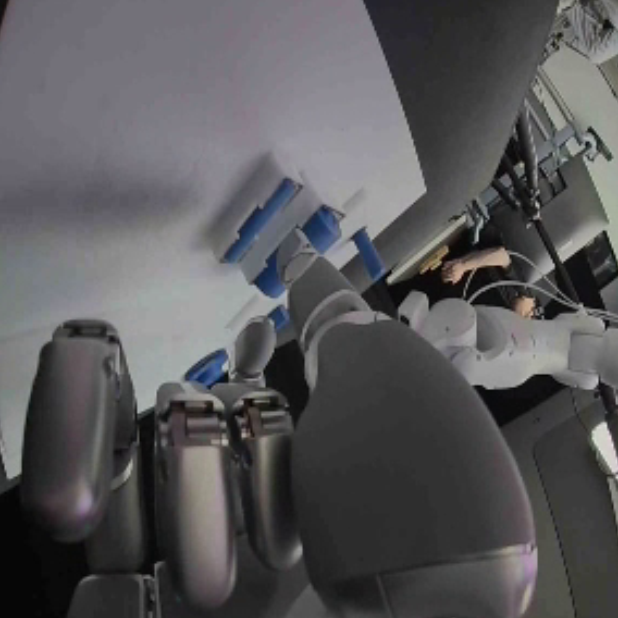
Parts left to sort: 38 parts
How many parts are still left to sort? 38 parts
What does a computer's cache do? It keeps recently or often used data close at hand so it can be fetched faster.
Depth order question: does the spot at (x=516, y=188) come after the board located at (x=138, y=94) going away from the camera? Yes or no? yes
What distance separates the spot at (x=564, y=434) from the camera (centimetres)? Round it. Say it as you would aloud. two hundred fifteen centimetres
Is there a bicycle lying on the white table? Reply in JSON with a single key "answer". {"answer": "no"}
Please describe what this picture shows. A grey robotic hand reaches over a white surface holding blue and white objects, with a white robot arm and a person's arms in the background.
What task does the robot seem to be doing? Handling blue and white parts
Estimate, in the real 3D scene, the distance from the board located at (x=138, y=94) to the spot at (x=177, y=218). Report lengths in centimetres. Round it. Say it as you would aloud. six centimetres
